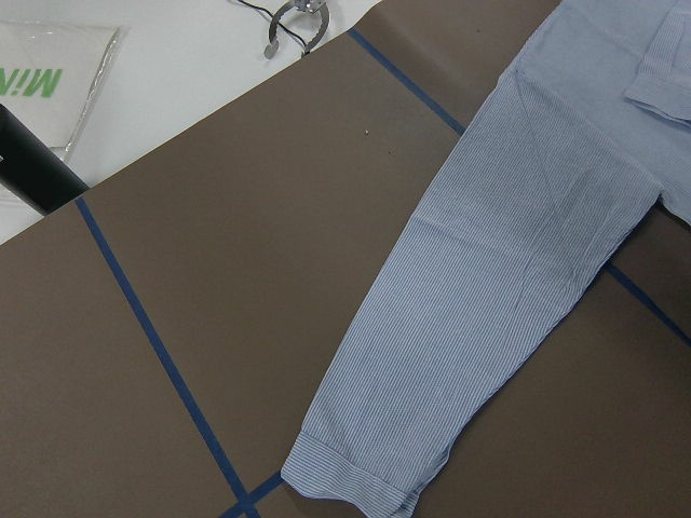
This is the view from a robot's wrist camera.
Taking depth into account, pixel (528, 175) and pixel (438, 359) are 22.5 cm apart.
From where the picture was taken, pixel (32, 381) is about 50.7 cm away.
Going straight from pixel (584, 32) to pixel (32, 381) covers 73.4 cm.
